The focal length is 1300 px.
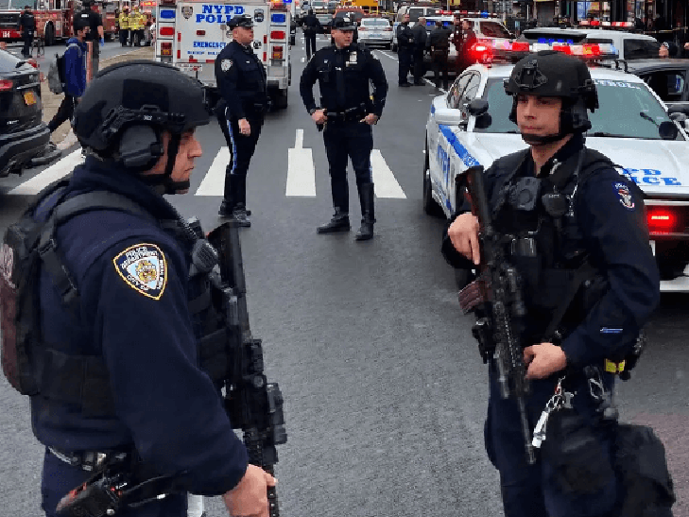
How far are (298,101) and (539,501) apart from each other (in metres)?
25.1

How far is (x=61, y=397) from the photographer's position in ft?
9.36

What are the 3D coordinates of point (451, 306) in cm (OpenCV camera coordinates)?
(72, 33, 879)

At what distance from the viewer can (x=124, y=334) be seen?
8.64 ft

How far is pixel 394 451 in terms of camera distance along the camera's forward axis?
5884mm

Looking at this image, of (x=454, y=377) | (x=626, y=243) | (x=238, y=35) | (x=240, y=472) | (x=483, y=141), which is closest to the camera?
(x=240, y=472)

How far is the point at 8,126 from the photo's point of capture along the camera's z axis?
1257cm

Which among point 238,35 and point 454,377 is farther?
point 238,35

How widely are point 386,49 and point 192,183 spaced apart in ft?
163

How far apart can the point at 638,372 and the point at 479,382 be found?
0.95m

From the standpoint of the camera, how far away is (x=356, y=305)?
877 centimetres

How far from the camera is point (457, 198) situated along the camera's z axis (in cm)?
438

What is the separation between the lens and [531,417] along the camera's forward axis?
378 centimetres

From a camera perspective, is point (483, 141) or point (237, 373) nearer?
point (237, 373)

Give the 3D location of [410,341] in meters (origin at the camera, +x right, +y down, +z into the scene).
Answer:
(0.40, 0.51, 7.88)

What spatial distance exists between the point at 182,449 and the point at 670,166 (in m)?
6.69

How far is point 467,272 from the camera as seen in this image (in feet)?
29.4

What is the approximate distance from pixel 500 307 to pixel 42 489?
4.48 feet

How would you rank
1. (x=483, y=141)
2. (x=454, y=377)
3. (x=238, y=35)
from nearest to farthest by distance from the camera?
(x=454, y=377) < (x=483, y=141) < (x=238, y=35)

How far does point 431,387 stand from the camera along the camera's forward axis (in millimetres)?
6915

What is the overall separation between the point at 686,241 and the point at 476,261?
4.85 metres

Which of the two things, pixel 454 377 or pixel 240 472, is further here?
pixel 454 377

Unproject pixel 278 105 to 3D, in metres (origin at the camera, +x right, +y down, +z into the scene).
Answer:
(-1.33, -3.08, 26.07)
